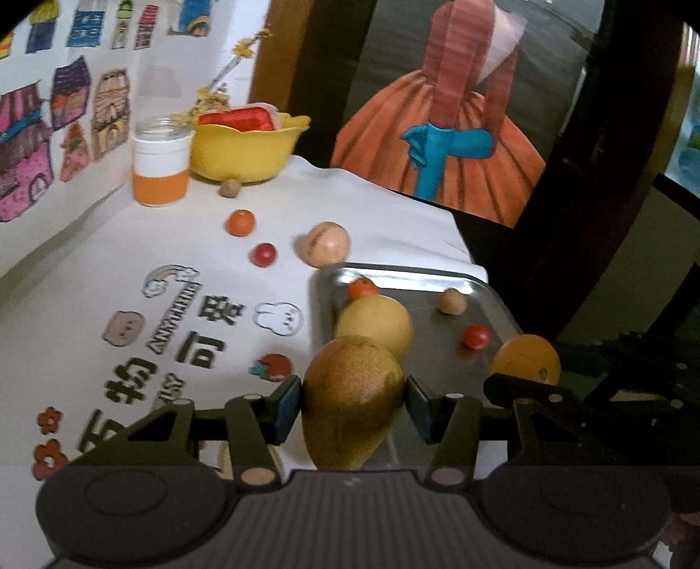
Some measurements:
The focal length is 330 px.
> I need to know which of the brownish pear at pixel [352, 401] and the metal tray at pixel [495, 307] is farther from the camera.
The metal tray.
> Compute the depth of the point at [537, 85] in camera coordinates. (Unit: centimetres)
62.2 centimetres.
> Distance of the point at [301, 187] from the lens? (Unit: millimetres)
494 millimetres.
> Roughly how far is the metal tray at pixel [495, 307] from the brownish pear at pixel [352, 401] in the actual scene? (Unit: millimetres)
259 millimetres.
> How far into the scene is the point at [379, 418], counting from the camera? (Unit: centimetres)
13.8 centimetres.
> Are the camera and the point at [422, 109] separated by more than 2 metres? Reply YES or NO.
NO.
